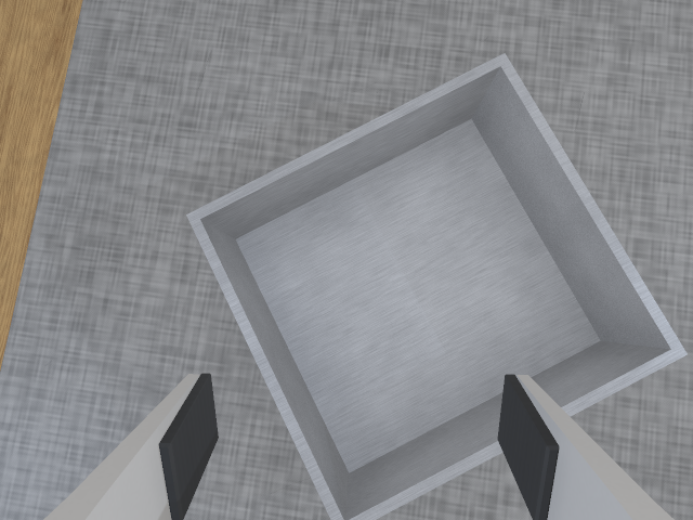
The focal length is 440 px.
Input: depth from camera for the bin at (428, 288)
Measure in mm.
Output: It's roughly 253 mm from the lens.
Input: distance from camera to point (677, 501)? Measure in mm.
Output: 238 mm or so.
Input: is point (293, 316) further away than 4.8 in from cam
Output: yes
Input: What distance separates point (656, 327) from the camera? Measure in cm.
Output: I'd estimate 19.2 cm.
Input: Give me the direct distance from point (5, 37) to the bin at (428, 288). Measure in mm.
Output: The distance is about 1543 mm.
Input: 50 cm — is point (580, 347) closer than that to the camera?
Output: yes
